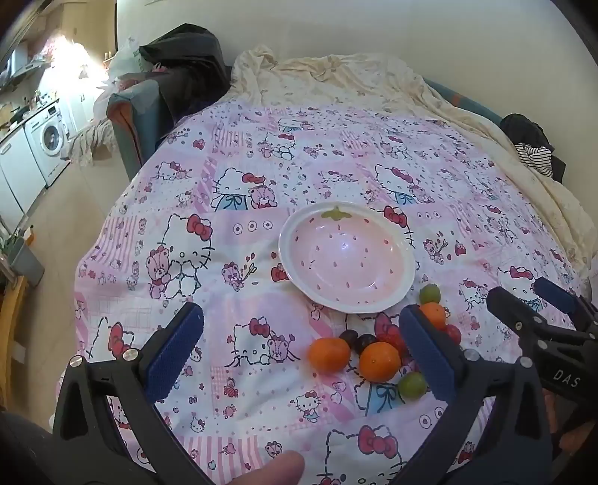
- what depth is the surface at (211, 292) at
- 10.1 inches
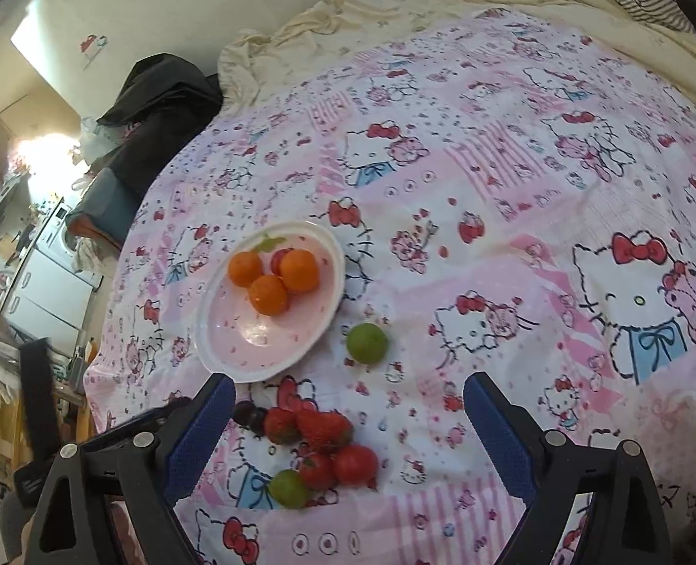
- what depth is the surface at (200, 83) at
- 37.4 inches
